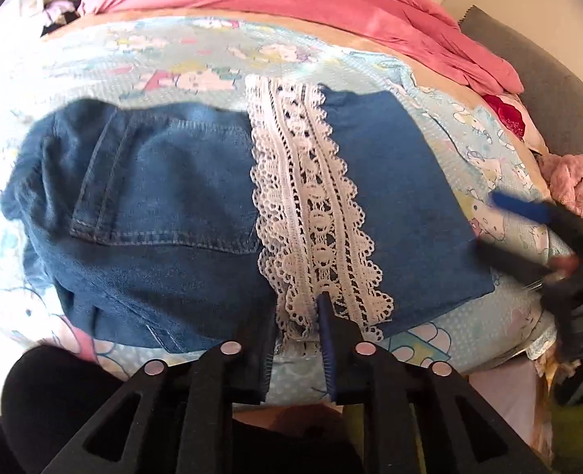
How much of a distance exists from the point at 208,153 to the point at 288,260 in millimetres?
87

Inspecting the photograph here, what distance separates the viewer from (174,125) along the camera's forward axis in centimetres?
14.8

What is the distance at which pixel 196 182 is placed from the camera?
0.430 feet

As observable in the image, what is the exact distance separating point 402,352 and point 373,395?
10.7cm

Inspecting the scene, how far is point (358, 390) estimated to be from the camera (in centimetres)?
6.1

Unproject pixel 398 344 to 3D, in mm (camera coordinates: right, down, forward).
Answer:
(70, 71, 143)

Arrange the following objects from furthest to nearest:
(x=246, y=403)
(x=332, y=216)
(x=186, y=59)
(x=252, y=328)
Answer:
(x=186, y=59), (x=332, y=216), (x=252, y=328), (x=246, y=403)

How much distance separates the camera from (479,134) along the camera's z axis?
0.371m

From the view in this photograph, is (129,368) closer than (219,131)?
Yes

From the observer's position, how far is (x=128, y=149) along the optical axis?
4.58 inches

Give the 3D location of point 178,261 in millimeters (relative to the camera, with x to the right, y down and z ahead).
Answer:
(-50, 11, 104)

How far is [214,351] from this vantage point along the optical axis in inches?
2.88

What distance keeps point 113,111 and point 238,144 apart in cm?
9.3

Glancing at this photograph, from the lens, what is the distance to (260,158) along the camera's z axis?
0.484 ft

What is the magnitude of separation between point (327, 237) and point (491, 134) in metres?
0.633

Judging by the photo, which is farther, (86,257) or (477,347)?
(477,347)

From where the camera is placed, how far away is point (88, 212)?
0.284 ft

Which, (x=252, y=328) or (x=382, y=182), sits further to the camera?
(x=382, y=182)

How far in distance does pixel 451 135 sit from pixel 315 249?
0.356 meters

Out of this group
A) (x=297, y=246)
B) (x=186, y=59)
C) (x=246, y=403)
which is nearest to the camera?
(x=246, y=403)

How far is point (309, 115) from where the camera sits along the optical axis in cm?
18.2

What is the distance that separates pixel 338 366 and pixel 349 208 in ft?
0.330

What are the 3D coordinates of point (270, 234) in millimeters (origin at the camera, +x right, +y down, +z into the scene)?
(-10, -1, 122)
